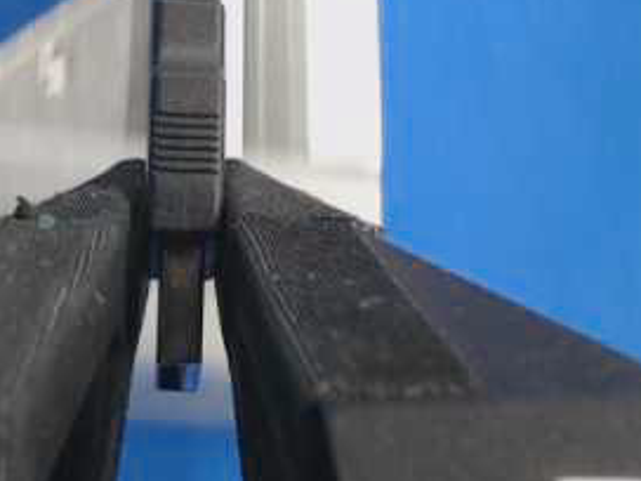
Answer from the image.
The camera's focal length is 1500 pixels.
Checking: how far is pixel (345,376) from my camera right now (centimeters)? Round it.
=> 8 cm
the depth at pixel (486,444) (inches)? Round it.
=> 3 in
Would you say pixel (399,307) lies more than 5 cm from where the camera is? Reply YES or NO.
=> YES
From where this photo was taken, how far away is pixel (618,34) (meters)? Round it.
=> 0.25 m
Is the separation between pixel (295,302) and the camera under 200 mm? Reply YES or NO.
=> YES
